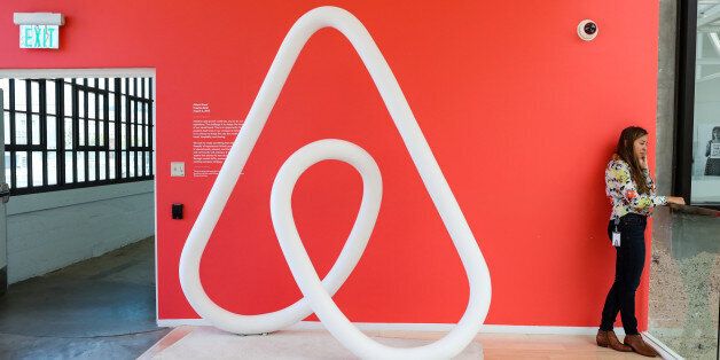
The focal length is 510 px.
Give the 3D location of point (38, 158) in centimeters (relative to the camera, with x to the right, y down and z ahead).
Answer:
(-337, -22, 538)

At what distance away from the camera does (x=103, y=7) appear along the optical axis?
3.86m

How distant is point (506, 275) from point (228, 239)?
211 cm

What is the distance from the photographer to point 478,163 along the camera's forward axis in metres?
3.81

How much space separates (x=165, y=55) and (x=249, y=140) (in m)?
1.48

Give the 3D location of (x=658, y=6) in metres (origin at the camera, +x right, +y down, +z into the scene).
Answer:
(2.15, -1.25, 3.70)

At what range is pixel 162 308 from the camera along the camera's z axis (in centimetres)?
396

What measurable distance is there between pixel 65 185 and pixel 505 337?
4946mm

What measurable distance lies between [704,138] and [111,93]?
686 centimetres

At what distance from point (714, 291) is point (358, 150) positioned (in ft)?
7.68

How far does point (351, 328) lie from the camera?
8.91 ft

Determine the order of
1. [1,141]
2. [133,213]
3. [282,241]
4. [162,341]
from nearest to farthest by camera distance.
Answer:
1. [282,241]
2. [162,341]
3. [1,141]
4. [133,213]

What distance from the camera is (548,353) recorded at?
11.4 ft

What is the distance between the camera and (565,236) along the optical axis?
381cm

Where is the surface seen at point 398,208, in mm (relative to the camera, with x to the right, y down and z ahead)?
(287, 210, 3834)

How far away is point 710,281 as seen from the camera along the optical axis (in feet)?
10.7

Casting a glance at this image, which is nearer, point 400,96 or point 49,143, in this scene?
point 400,96

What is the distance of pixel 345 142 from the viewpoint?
2.90 meters

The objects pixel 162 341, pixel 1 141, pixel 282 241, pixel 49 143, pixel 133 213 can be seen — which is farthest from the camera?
pixel 133 213

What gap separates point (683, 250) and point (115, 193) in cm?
630

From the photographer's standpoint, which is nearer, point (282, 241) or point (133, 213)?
point (282, 241)

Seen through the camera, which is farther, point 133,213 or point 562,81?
point 133,213

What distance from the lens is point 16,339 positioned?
3.57 metres
